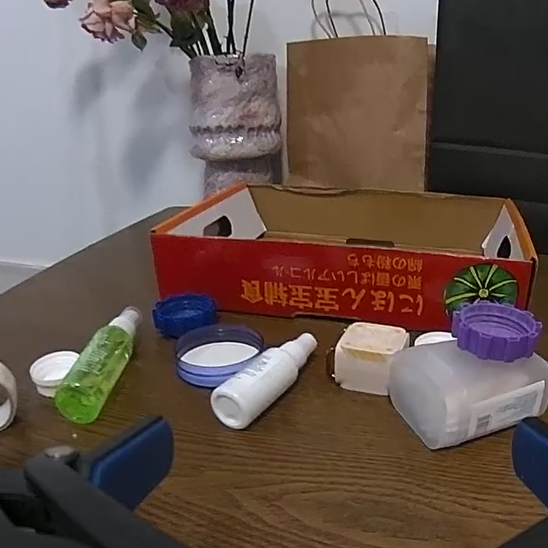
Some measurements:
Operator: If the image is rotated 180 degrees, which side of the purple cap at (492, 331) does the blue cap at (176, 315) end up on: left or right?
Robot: right
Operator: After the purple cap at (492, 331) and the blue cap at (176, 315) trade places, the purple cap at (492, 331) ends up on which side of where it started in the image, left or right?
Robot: left
